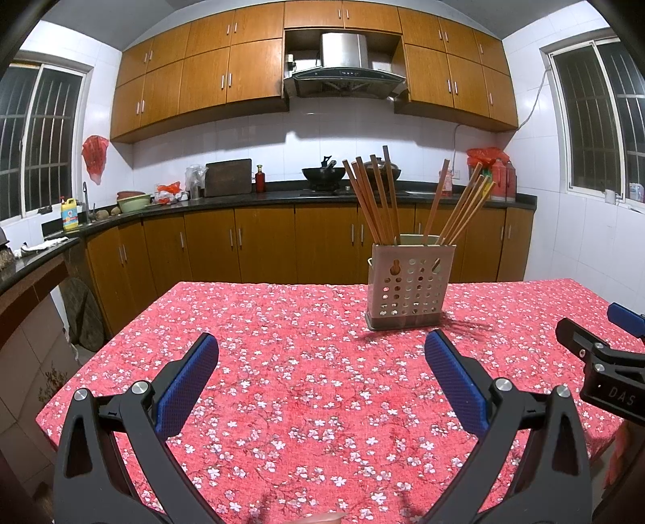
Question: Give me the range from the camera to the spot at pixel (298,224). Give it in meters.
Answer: The depth is 1.49 meters.

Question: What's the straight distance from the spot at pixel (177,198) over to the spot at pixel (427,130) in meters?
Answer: Roughly 2.24 meters.

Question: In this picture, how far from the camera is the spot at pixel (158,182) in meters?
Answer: About 1.89 meters from the camera.

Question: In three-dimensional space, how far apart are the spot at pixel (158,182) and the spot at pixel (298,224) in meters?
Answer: Roughly 1.55 meters in a straight line.

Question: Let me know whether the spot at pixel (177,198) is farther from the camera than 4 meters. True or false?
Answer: False

